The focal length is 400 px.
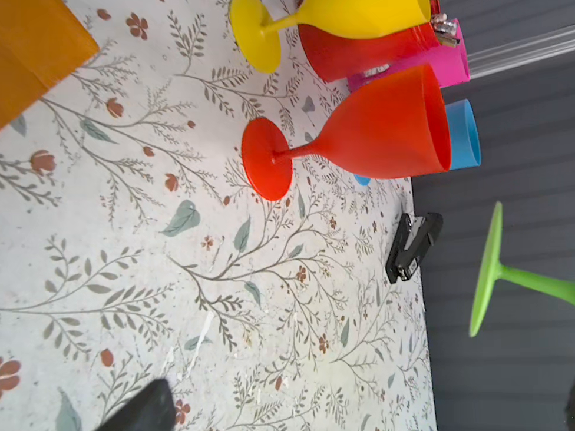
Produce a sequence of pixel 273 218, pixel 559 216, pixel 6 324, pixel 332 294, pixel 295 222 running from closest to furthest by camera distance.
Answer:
1. pixel 6 324
2. pixel 273 218
3. pixel 295 222
4. pixel 332 294
5. pixel 559 216

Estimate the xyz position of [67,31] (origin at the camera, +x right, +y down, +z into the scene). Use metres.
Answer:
(-0.110, -0.090, 0.224)

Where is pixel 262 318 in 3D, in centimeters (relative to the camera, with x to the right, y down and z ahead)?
(-1.7, 7.9, 35.5)

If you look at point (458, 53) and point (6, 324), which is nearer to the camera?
point (6, 324)

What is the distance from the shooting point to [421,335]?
691mm

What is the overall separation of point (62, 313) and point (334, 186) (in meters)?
0.318

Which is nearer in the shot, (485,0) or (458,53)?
(458,53)

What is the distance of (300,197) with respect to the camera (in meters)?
0.425

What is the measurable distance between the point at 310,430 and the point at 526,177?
60.9 cm

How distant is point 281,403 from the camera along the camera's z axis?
1.189ft

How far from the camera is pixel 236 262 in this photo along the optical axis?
1.104 feet

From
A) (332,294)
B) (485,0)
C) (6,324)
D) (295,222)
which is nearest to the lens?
(6,324)

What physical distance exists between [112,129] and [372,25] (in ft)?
0.680

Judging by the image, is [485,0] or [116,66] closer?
[116,66]

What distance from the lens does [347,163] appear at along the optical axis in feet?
1.059

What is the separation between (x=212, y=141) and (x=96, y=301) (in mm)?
136

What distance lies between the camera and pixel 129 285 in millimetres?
263

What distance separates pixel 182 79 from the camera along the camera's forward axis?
12.24 inches

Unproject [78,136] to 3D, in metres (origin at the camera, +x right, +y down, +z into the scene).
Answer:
(-0.112, -0.043, 0.246)

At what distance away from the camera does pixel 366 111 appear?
11.47 inches

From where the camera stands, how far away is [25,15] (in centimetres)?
21.0

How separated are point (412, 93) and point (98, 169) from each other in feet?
0.663

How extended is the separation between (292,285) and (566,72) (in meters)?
0.707
